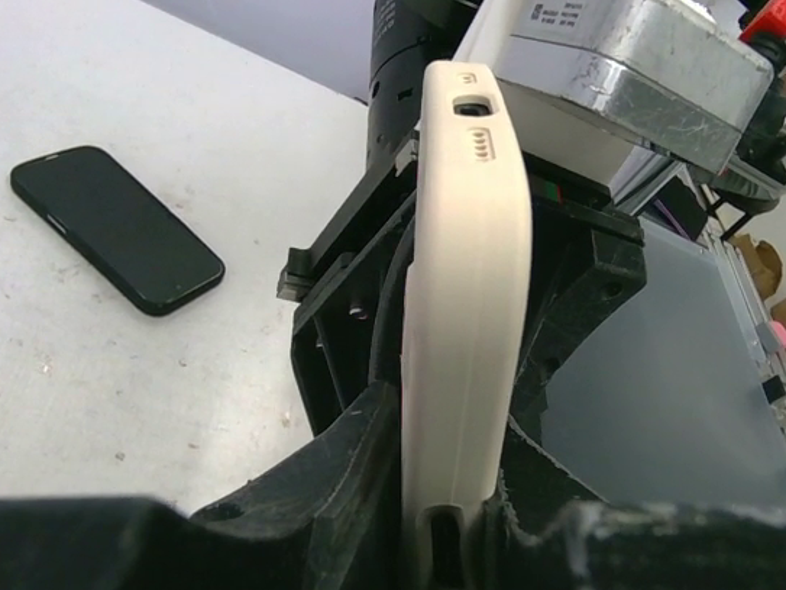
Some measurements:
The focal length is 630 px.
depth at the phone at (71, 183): 45.8 cm
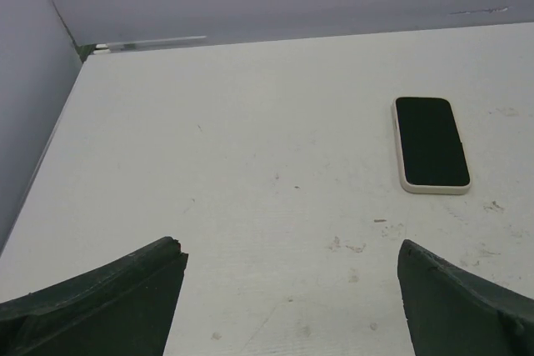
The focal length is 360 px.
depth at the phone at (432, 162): 40.0 cm
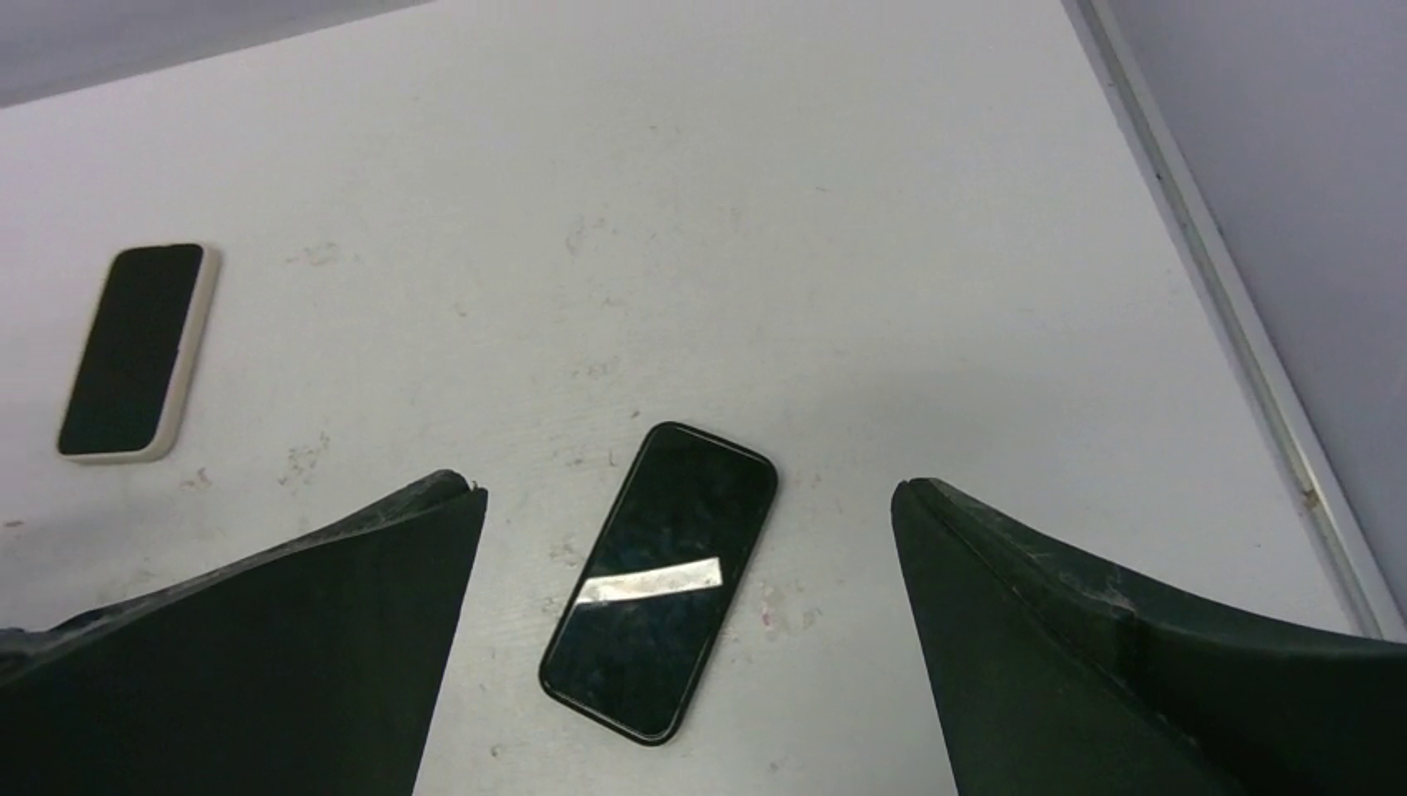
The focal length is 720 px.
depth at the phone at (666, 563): 36.4 cm
